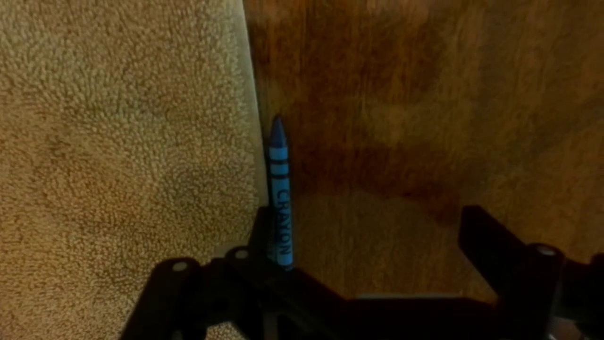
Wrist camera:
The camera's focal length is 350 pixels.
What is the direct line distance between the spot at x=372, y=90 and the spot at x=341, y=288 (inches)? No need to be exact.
4
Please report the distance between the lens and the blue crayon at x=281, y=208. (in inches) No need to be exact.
6
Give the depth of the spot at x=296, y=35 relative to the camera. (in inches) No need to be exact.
5
